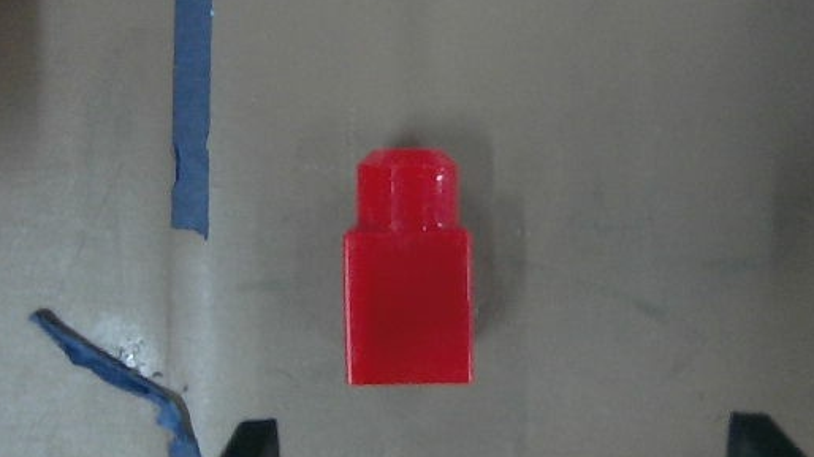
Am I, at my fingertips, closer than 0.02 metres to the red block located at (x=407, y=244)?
No.
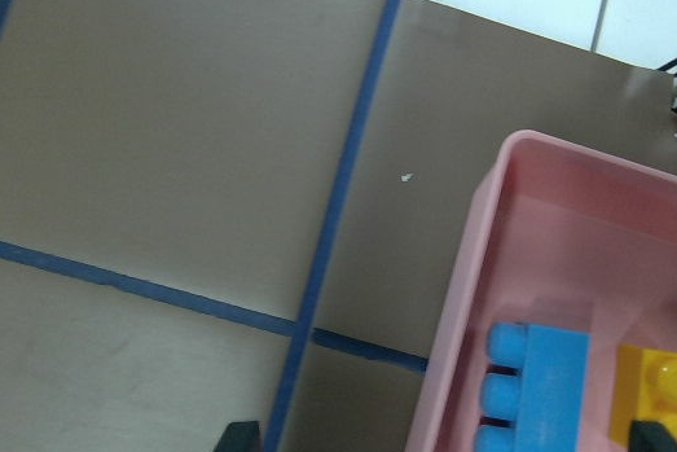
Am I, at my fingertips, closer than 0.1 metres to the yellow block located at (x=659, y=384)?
No.
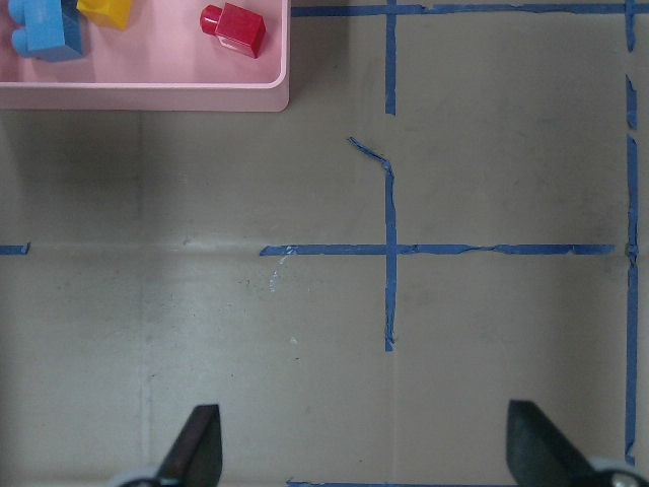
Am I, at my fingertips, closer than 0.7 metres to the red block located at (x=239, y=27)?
Yes.
